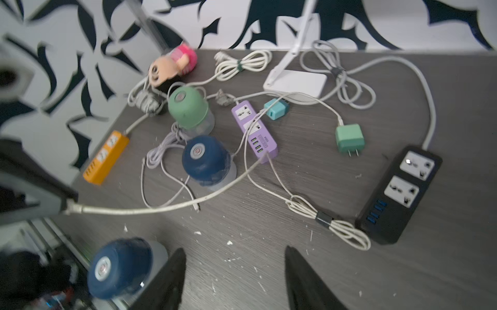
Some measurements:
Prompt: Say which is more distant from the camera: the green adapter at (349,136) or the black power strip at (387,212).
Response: the green adapter

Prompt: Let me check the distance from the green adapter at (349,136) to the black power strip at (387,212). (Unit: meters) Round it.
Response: 0.13 meters

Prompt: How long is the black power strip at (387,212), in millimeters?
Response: 159 millimeters

